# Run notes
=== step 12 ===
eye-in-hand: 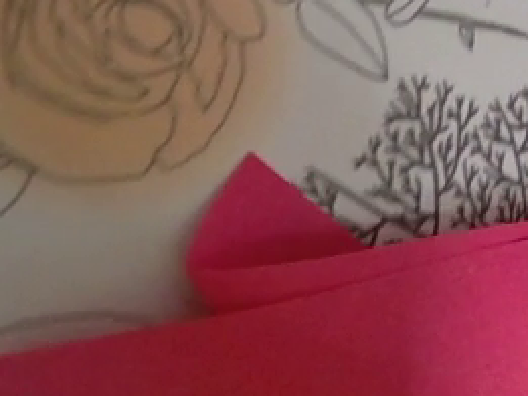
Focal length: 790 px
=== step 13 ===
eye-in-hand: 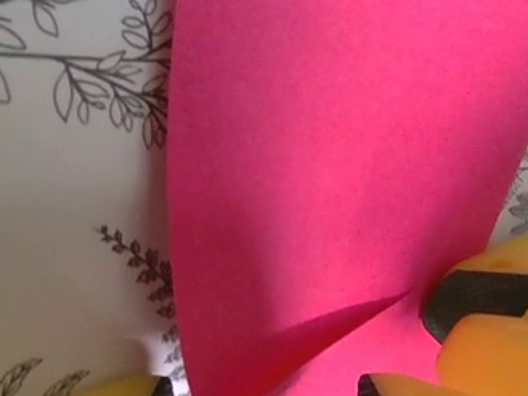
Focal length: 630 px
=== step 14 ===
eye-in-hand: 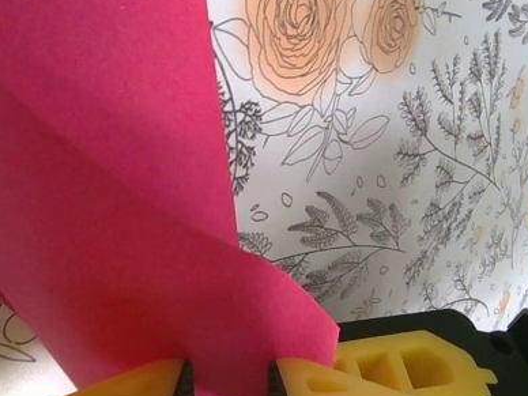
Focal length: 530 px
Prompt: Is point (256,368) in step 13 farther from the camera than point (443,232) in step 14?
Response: no

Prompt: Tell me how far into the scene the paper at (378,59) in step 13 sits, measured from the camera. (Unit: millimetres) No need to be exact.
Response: 98

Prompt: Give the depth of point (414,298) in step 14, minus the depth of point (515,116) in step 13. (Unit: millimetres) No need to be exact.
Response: 89

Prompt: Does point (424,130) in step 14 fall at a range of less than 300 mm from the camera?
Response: yes

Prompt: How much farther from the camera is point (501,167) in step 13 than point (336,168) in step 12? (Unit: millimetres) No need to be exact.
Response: 59

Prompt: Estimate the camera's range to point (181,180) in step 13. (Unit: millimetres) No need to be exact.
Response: 82

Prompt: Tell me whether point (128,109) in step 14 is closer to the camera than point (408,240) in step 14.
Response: yes

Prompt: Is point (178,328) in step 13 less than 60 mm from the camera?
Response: no

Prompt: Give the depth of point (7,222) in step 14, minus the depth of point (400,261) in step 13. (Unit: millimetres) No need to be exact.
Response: -54

